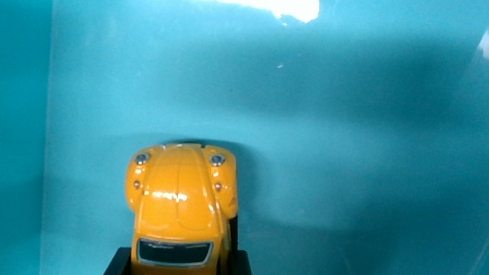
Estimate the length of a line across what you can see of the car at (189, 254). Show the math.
Real size ≈ 4.2 cm
Edge pixels: (131, 254), (232, 254)
Apparent size = 232 − 131 = 101 px
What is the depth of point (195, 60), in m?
0.164
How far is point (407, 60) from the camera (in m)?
0.146
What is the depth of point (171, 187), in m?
0.138
